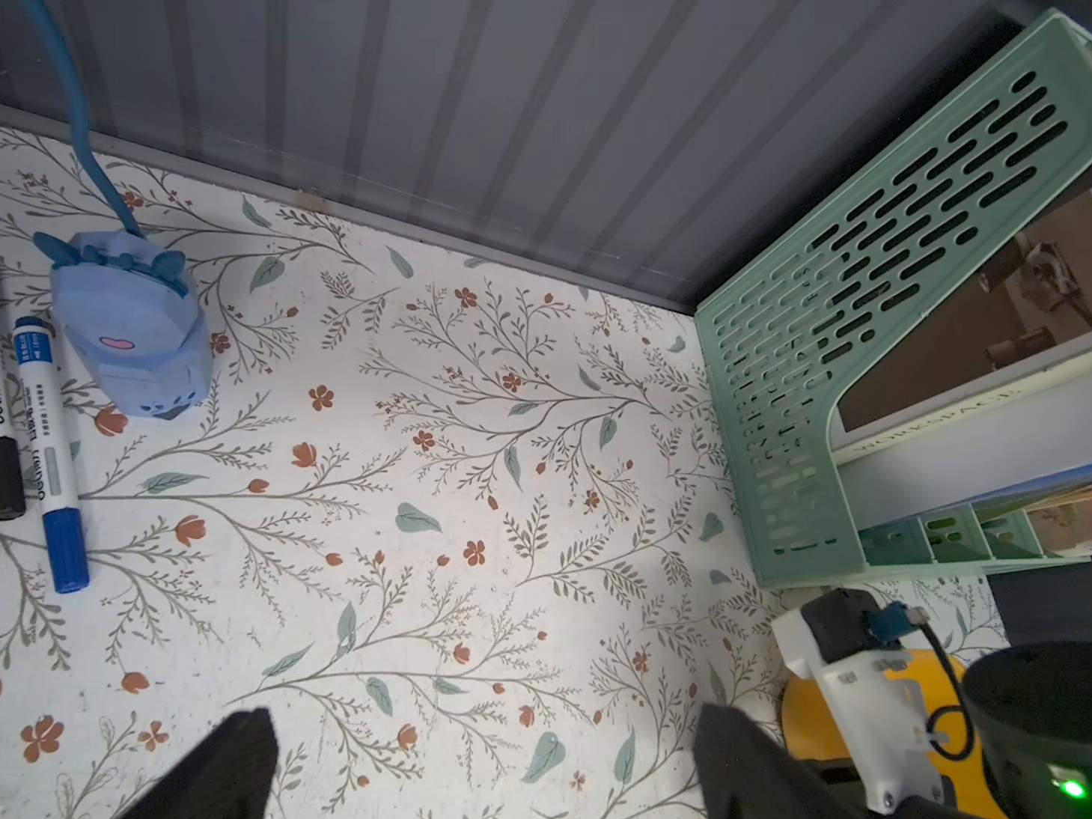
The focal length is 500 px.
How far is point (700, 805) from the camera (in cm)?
33.4
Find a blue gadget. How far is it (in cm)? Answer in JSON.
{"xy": [126, 307], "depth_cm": 21.9}
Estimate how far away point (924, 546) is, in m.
0.376
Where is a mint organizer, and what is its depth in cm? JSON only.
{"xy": [865, 266], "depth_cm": 35.2}
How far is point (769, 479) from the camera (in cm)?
41.3
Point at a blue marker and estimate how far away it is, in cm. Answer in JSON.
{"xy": [32, 332], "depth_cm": 26.9}
